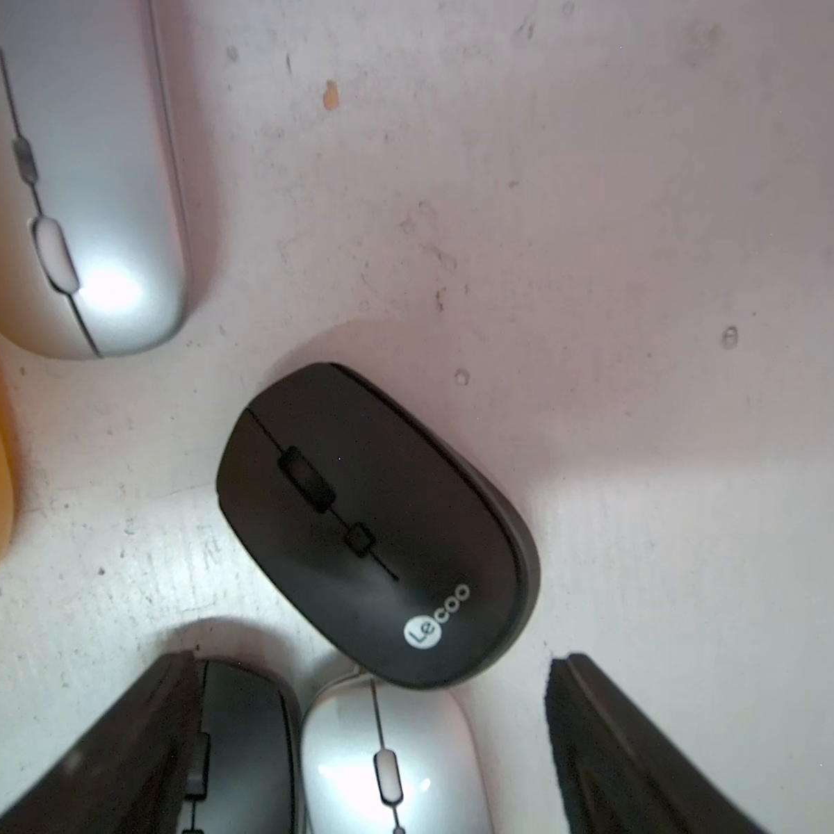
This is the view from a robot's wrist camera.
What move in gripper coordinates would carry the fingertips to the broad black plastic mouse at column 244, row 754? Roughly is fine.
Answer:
4 cm to the left, then 6 cm down, then 2 cm forward
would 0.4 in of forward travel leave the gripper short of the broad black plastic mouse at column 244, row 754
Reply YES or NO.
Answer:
YES
